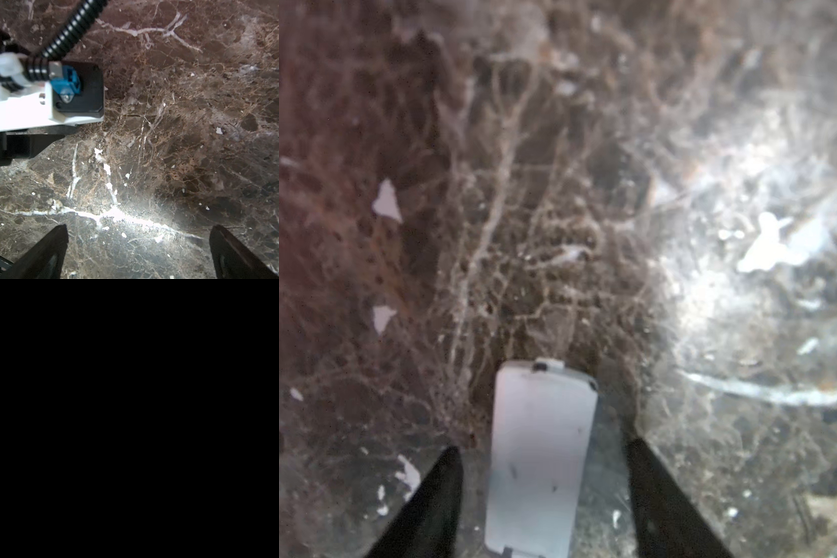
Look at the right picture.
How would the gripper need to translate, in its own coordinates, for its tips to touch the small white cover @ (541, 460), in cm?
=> 0.0 cm to the right, 0.9 cm up, 0.5 cm back
